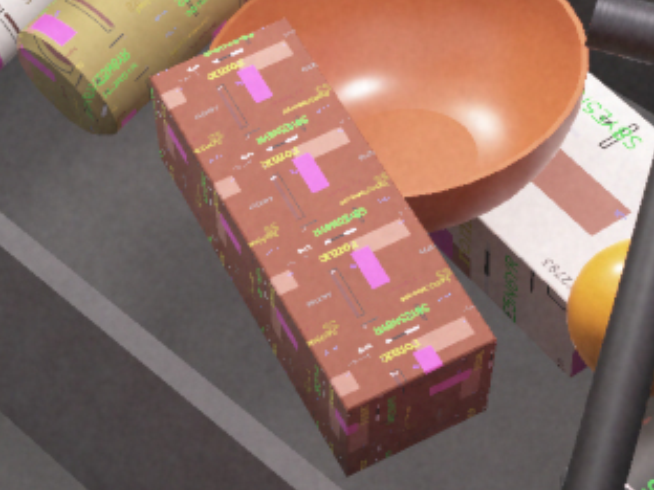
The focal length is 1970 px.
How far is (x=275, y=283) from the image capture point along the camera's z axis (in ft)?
2.691

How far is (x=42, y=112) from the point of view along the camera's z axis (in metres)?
1.147

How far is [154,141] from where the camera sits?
1.129 meters

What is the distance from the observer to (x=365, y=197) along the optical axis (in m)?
0.841

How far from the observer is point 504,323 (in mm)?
1037

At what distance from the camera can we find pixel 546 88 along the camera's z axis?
3.335 ft

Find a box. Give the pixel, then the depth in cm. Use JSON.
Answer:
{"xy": [321, 248], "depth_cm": 82.9}

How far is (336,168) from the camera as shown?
849 millimetres

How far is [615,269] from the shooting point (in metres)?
0.899
